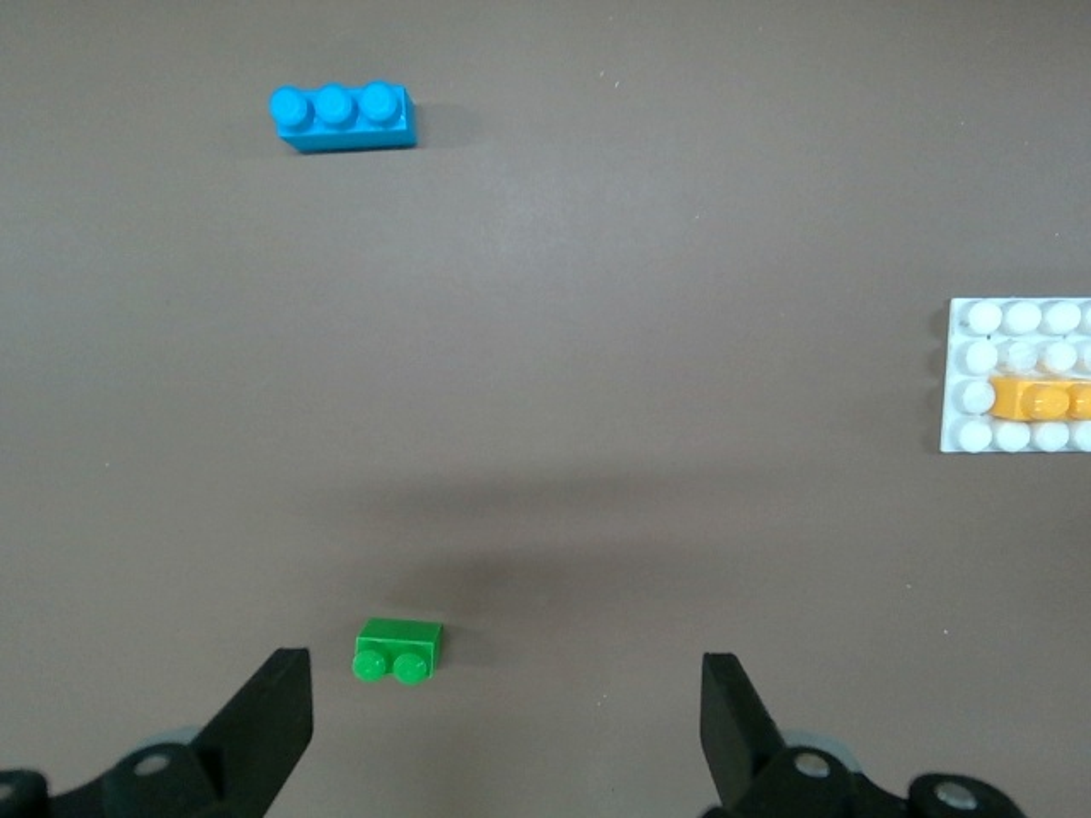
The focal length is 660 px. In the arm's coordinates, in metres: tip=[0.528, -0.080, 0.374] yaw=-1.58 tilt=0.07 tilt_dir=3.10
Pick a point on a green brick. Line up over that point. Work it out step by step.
Green brick: pixel (392, 646)
Spot straight below the gripper: (539, 419)
Error right in the image ≈ -0.120 m
Error up in the image ≈ -0.175 m
Image right, in the arm's axes = (cos(yaw), sin(yaw)) = (cos(-1.58), sin(-1.58)) = (-0.009, -1.000)
Image up, in the arm's axes = (-sin(yaw), cos(yaw)) = (1.000, -0.009)
Move = error right · image right + error up · image up = -0.120 · (-0.009, -1.000) + (-0.175) · (1.000, -0.009) = (-0.174, 0.122) m
Target = tip + move = (0.528, -0.080) + (-0.174, 0.122) = (0.354, 0.042) m
Distance to move = √((-0.174)² + 0.122²) = 0.213 m
Lined up to begin with (within 0.02 m)? 0.213 ≥ 0.02, so no
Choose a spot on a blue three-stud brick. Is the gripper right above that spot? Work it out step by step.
Blue three-stud brick: pixel (334, 118)
Spot straight below the gripper: (539, 419)
Error right in the image ≈ -0.138 m
Error up in the image ≈ 0.225 m
Image right, in the arm's axes = (cos(yaw), sin(yaw)) = (cos(-1.58), sin(-1.58)) = (-0.009, -1.000)
Image up, in the arm's axes = (-sin(yaw), cos(yaw)) = (1.000, -0.009)
Move = error right · image right + error up · image up = -0.138 · (-0.009, -1.000) + 0.225 · (1.000, -0.009) = (0.226, 0.136) m
Target = tip + move = (0.528, -0.080) + (0.226, 0.136) = (0.754, 0.056) m
Distance to move = √(0.226² + 0.136²) = 0.264 m
Lined up (within 0.02 m)? 0.264 ≥ 0.02, so no
